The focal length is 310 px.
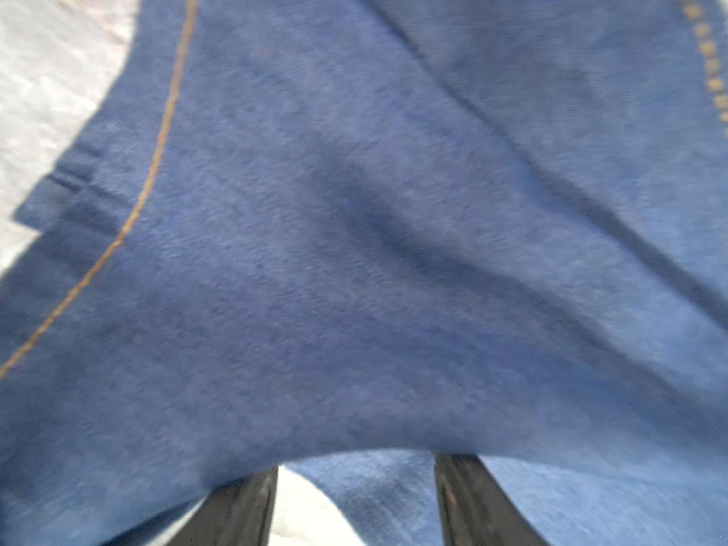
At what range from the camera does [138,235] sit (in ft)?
0.28

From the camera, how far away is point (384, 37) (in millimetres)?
76

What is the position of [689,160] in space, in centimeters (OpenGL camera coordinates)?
(8.4, 2.7, -8.4)

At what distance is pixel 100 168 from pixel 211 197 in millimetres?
34

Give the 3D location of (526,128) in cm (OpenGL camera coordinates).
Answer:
(4.4, 3.6, -8.5)

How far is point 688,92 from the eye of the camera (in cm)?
7.9

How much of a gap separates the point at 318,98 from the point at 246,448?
0.09 m

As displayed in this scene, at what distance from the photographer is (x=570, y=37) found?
0.08 m

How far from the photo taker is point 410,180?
8.8 cm

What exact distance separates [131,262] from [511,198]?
11.3 cm

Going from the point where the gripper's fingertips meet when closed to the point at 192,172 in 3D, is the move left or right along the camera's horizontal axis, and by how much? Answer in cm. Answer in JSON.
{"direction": "left", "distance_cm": 4.3}

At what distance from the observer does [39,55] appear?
76 mm

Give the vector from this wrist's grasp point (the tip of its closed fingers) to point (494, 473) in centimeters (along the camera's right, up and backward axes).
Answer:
(5.2, -1.7, -1.8)

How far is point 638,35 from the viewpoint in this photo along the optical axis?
0.07 m

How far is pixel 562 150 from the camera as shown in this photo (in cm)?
8.6

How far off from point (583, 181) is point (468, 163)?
0.03 meters

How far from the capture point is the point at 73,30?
0.244ft

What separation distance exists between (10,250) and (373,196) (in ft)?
0.39

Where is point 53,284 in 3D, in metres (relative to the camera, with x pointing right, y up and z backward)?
(-0.095, -0.003, -0.089)

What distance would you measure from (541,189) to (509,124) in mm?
19

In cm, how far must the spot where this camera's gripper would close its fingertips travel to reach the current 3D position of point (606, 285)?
9.1
